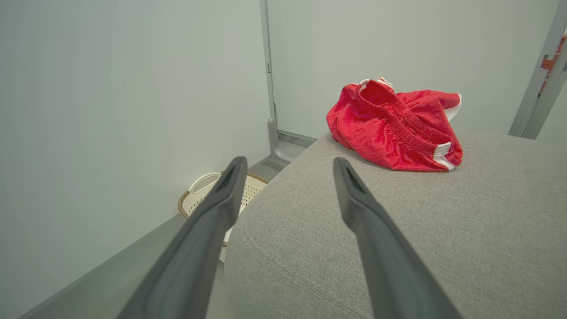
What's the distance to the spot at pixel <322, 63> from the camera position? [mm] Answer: About 929 millimetres.
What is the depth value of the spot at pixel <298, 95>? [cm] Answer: About 106.5 centimetres.
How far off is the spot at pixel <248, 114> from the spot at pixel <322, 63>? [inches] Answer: About 15.7 inches.
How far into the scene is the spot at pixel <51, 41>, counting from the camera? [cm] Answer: About 37.6 centimetres.
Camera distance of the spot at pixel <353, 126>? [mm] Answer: About 402 millimetres.
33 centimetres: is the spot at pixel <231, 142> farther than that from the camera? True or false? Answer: True.
